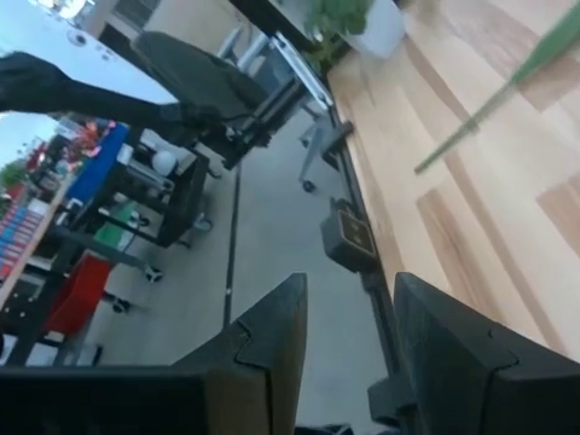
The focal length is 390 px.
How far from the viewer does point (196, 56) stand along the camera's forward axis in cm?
161.4

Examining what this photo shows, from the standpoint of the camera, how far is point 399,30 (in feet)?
1.796

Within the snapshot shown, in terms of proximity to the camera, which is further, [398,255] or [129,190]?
[129,190]

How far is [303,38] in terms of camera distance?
0.654 metres

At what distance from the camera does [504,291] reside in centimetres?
27.0

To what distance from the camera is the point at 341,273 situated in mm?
1730

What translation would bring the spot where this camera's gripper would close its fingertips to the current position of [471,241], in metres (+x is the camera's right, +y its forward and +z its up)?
(0.131, 0.202, 0.000)

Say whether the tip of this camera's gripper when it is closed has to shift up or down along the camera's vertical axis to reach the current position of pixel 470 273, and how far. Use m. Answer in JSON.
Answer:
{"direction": "down", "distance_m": 0.025}

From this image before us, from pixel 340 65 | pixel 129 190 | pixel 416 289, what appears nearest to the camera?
pixel 416 289

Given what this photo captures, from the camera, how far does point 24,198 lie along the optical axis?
316.5 centimetres

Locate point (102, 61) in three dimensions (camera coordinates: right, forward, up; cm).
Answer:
(-187.1, 402.9, 156.5)

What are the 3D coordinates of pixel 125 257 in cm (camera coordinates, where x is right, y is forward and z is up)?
(-142.4, 349.0, -35.2)

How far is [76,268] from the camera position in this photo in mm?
3393

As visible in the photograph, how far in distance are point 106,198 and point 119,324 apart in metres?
1.436

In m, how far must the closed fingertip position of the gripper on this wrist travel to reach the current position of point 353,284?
1.570

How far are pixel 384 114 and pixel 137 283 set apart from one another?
389.4 centimetres

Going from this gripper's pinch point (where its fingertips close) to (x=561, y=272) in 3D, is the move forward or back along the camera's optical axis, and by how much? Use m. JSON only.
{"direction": "forward", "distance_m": 0.138}

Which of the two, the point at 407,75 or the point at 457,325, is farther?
the point at 407,75

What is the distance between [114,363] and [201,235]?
1.339 metres

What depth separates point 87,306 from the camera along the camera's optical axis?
314.3cm

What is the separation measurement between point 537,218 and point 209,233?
3004 millimetres

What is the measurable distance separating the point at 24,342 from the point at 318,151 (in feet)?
9.143

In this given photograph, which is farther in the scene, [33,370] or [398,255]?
[398,255]

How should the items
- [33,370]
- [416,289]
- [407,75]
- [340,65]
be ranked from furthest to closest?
1. [340,65]
2. [407,75]
3. [416,289]
4. [33,370]

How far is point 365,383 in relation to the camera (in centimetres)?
136.2

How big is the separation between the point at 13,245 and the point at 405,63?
3089mm

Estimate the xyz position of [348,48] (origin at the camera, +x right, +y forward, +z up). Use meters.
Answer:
(0.102, 0.671, 0.290)
